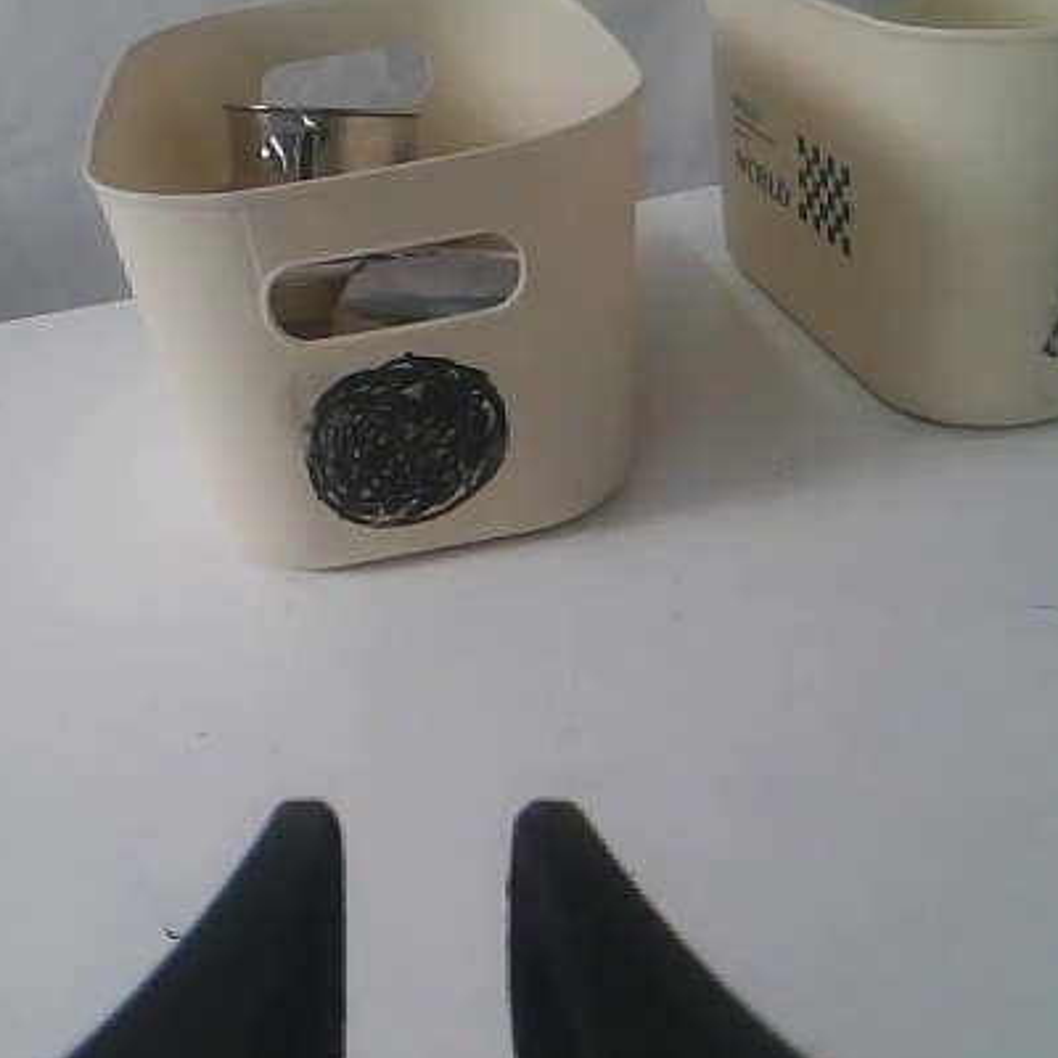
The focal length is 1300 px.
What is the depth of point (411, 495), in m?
0.469
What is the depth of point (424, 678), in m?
0.435
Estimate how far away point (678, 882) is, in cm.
34.6
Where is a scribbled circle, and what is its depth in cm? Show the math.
Location: (408, 432)
Edge pixels: (311, 474), (504, 407)
Size in pixels = √((504 − 311)² + (474 − 407)²) = 204 px
True size ≈ 7.2 cm
Depth = focal length × true size ÷ size in pixels = 1300 × 7.2 ÷ 204 = 45.9 cm
